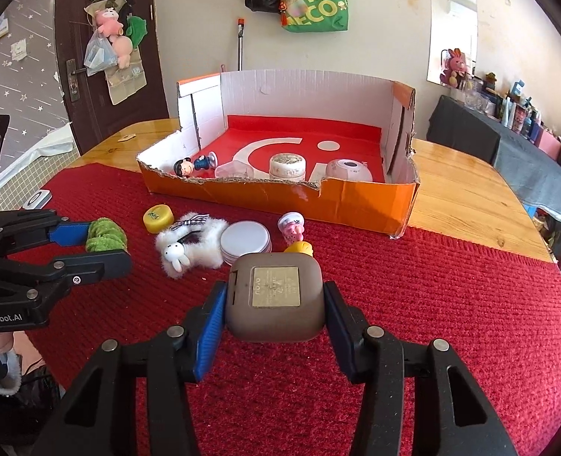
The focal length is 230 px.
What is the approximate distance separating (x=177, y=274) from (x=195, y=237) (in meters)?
0.03

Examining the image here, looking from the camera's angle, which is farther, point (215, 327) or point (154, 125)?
point (154, 125)

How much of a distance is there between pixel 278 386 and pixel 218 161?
261 mm

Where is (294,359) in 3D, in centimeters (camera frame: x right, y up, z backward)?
(0.8, -7.3, -11.5)

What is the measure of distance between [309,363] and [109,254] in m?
0.13

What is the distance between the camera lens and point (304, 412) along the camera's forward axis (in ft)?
0.30

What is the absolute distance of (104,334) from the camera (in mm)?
116

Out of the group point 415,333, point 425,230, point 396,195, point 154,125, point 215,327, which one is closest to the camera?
point 215,327

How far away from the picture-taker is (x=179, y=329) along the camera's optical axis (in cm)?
7.5

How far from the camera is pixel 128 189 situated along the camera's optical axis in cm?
25.2

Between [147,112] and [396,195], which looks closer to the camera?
[396,195]

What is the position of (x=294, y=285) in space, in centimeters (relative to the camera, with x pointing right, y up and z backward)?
(0.7, -2.7, -10.8)

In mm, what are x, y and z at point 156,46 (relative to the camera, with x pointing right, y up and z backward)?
(-877, 1303, -1090)

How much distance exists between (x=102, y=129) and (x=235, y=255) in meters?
1.47

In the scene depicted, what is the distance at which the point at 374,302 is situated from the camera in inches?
5.47

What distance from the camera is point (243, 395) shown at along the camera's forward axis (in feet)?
0.32

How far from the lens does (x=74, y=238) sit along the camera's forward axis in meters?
0.12

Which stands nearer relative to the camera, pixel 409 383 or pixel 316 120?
pixel 409 383

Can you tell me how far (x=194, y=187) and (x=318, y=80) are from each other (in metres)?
0.24

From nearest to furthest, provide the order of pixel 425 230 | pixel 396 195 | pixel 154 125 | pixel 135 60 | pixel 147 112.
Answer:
pixel 396 195, pixel 425 230, pixel 154 125, pixel 135 60, pixel 147 112

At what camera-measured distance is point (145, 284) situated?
151 mm

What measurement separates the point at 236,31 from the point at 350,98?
1.24 m

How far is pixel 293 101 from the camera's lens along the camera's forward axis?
1.050 feet
